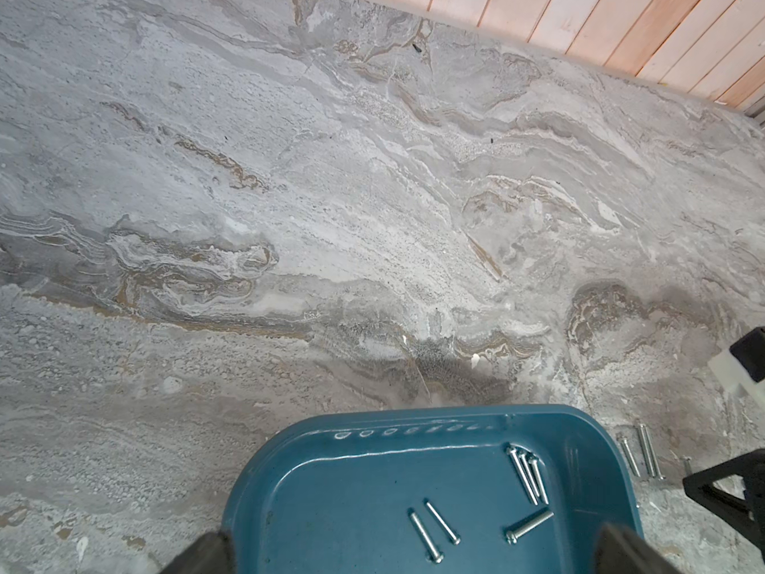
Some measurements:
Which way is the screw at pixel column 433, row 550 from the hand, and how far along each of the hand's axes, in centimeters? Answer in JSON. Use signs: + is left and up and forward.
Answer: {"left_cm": -1.3, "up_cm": -15.4, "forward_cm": 10.3}
